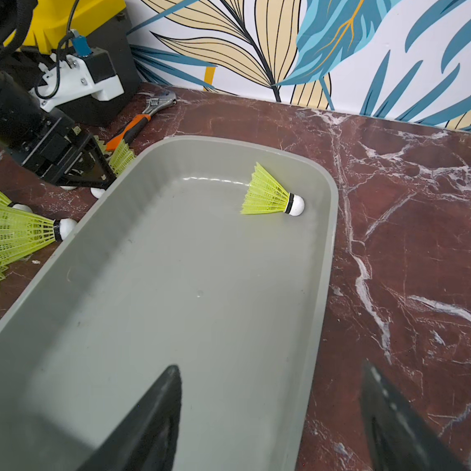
Operator: How far forward of the tool tip is the neon yellow-green shuttlecock at (21,232), along the tool axis in cm?
Robot: 21.5
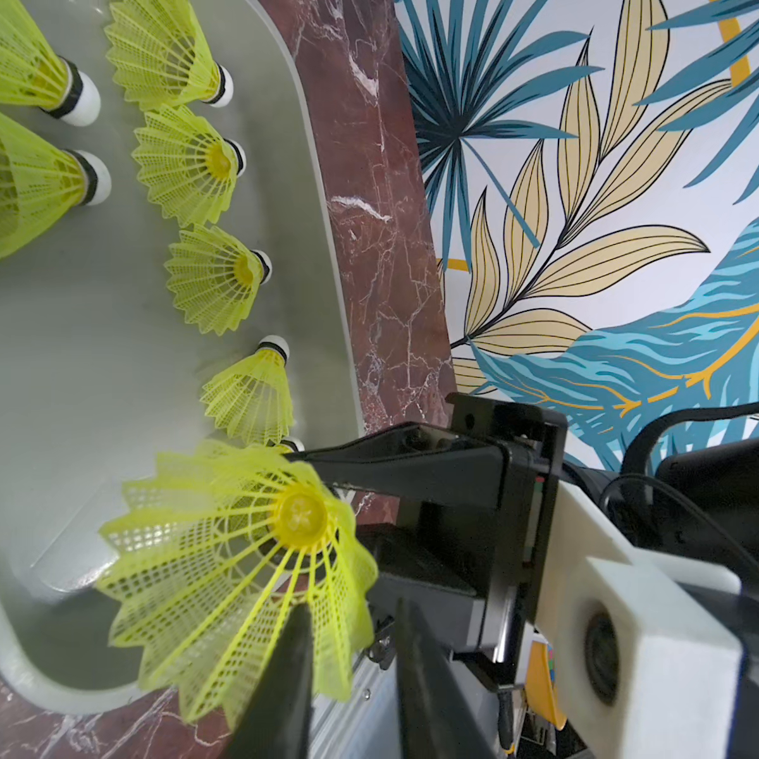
Operator: How far forward of the tool tip is the stray shuttlecock at (192,164), along the tool axis in cm?
Robot: 26.8
